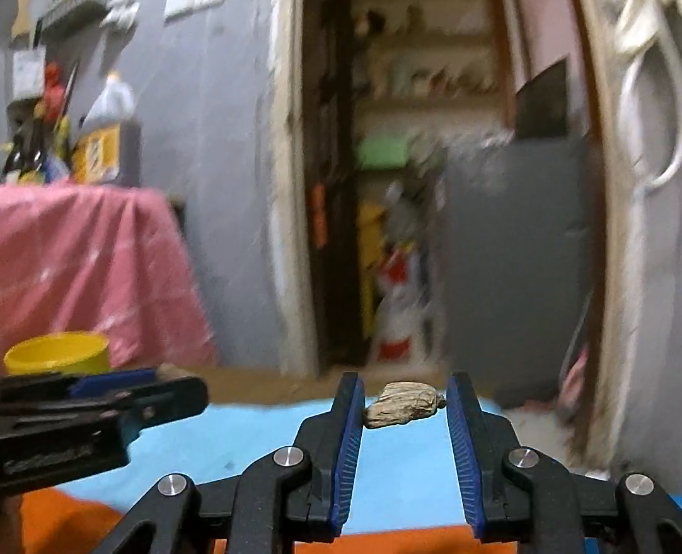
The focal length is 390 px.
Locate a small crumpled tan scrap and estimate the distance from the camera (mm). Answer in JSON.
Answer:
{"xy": [403, 404], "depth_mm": 116}

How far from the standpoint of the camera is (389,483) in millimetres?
199

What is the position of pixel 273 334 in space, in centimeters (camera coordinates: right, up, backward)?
(-14.5, -12.0, -80.7)

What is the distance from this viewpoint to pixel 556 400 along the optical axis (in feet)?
3.47

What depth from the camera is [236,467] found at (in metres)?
0.26

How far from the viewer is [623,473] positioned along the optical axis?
66.5 cm

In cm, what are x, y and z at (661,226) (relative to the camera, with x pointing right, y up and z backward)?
(65.9, 11.1, -59.8)

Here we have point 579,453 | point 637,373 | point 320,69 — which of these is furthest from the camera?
point 320,69

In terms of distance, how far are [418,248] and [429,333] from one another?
0.38 m

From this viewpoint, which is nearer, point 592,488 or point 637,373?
point 592,488

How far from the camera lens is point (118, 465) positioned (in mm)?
98

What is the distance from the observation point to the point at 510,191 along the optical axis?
39.76 inches

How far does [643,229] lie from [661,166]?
0.14 meters

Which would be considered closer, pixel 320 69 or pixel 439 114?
pixel 320 69

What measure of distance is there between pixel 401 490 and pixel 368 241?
152.8 cm

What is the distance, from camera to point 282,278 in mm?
788

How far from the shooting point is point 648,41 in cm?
43.6

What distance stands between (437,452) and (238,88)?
2.541 feet
